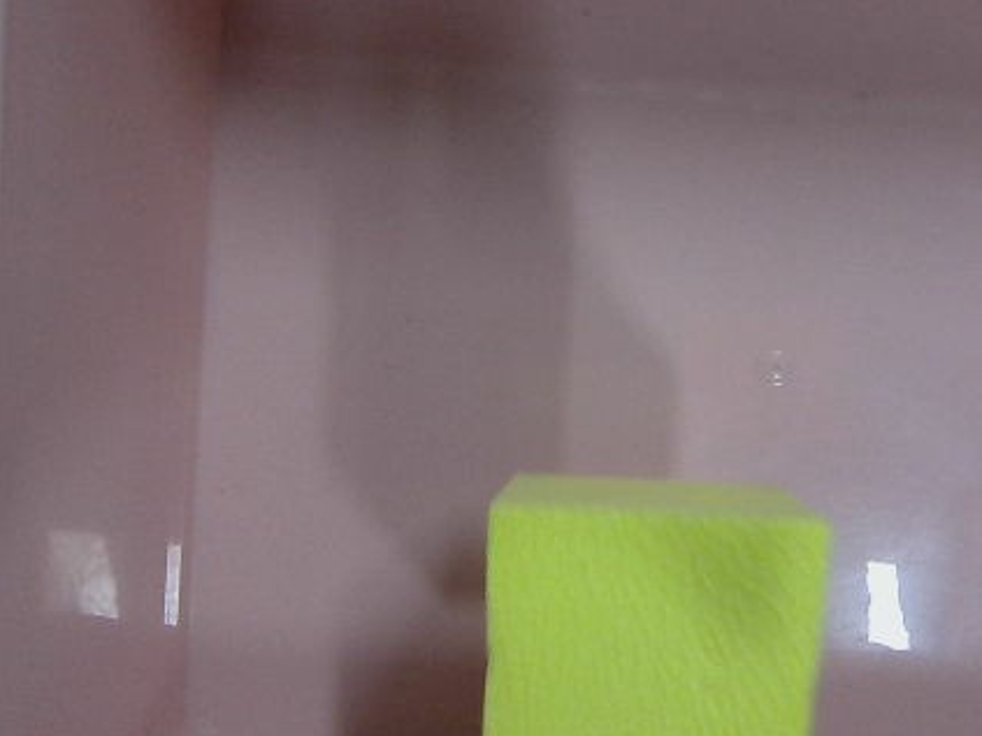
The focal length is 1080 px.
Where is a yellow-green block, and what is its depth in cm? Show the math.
Pixel: (655, 607)
Endpoints: (489, 644), (819, 656)
Size in the image = √((819 - 489)² + (656 - 644)²) = 330 px
Physical size ≈ 7.0 cm
Distance = focal length × physical size / size in the image = 1080 × 7.0 / 330 = 22.9 cm
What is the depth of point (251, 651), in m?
0.29
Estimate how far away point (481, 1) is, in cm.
28.6
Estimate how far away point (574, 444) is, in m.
0.29
